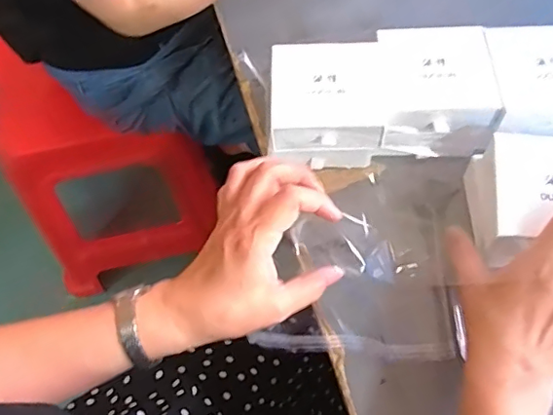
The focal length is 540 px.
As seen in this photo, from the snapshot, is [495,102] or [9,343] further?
[495,102]

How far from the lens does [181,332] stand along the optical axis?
355mm

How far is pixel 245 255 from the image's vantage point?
0.345 meters

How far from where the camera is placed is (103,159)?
2.893 feet

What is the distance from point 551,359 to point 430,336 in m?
0.089

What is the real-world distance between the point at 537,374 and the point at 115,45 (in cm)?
56.9

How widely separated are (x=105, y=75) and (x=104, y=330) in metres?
0.450

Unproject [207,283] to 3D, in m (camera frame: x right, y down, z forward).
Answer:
(-0.044, 0.050, 0.351)

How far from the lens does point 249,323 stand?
0.355 m

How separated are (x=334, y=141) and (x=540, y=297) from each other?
0.626 ft

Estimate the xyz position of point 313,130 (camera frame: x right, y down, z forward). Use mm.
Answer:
(29, -63, 438)

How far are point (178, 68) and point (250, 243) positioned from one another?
455 mm

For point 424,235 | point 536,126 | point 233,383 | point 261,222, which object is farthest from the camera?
point 233,383

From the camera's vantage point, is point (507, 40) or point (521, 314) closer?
point (521, 314)

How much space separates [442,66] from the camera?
45.9 cm

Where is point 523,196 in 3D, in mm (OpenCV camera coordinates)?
(184, -8, 403)

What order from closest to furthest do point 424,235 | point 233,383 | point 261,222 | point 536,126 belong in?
point 261,222 < point 536,126 < point 424,235 < point 233,383

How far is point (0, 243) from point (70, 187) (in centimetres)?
23.0

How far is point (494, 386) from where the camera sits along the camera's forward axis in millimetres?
344

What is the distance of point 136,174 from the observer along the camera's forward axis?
4.320 ft

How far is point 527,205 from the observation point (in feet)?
1.310

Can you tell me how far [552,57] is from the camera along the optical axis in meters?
0.458

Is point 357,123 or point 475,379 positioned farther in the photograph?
point 357,123
